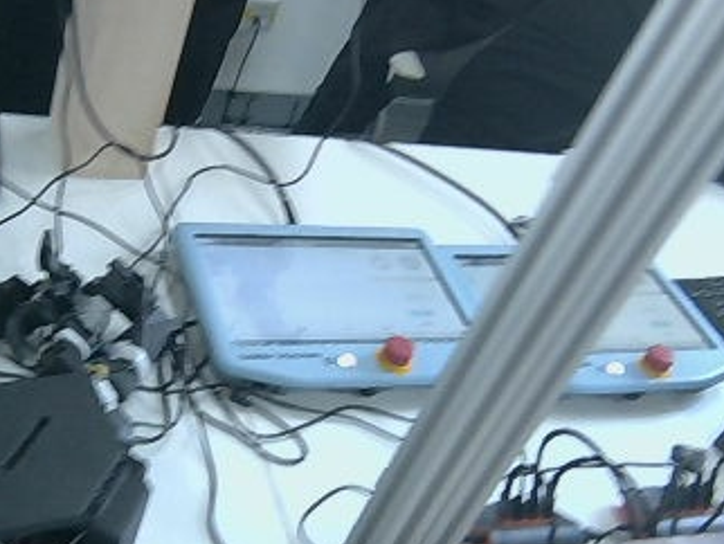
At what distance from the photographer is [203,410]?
0.897 m

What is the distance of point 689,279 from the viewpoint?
130.0cm

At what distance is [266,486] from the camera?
0.848 metres

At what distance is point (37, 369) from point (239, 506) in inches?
7.81

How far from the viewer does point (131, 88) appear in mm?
1032

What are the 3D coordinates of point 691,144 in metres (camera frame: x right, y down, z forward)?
(0.159, -0.061, 0.541)

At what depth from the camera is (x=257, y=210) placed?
1.186 metres

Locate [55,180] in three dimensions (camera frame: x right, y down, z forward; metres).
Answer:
(-0.326, -0.098, 1.095)

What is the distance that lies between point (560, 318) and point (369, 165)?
0.815 m

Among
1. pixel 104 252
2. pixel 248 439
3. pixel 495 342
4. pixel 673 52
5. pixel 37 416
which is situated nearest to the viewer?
pixel 673 52

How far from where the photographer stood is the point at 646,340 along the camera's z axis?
45.53 inches

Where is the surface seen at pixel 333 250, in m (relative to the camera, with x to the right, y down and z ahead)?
(-0.031, -0.023, 1.132)

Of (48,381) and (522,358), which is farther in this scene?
(48,381)

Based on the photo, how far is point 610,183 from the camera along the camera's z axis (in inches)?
21.77

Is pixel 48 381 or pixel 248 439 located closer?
pixel 48 381

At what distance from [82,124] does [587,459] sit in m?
0.585

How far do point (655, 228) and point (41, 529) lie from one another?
15.22 inches

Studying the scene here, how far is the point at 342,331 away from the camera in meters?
1.006

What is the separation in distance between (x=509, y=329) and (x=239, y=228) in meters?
0.523

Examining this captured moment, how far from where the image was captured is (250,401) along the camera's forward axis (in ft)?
3.068

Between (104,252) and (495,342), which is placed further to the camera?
(104,252)

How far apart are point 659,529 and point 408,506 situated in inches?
14.15

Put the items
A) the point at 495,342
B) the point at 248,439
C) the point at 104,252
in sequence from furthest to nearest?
the point at 104,252
the point at 248,439
the point at 495,342
